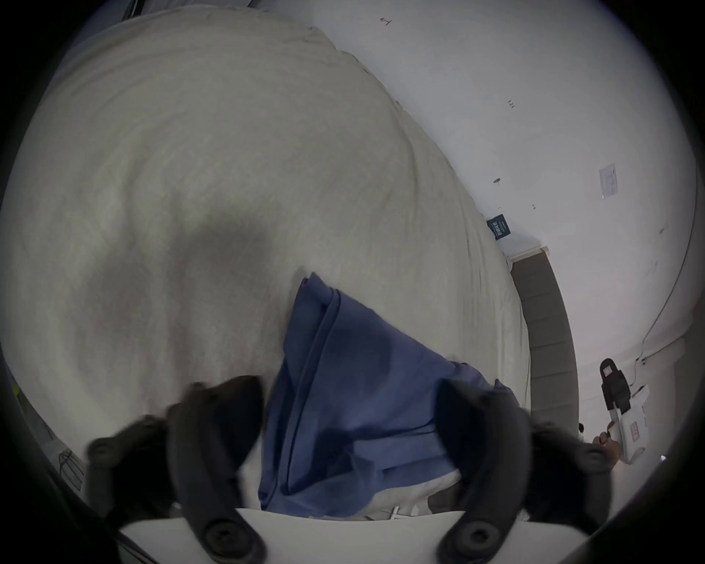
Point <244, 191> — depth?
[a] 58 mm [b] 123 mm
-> [b]
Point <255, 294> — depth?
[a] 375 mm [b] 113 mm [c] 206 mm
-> [b]
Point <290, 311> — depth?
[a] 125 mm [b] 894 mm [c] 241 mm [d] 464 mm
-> [a]
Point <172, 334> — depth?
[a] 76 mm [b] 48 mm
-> [a]
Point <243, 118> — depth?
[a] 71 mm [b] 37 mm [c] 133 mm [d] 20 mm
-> [c]
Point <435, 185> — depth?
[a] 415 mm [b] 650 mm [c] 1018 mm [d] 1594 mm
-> [a]
